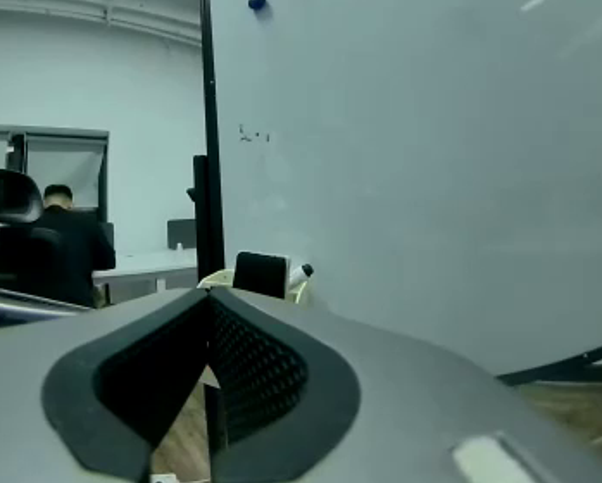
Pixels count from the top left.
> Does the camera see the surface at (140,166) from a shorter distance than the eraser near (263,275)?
Nope.
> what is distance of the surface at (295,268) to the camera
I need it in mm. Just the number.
342
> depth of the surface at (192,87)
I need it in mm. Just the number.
2111
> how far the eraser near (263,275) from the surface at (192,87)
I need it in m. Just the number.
2.603
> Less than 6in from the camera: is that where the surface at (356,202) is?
Nope.
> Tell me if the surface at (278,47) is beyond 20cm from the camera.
Yep.
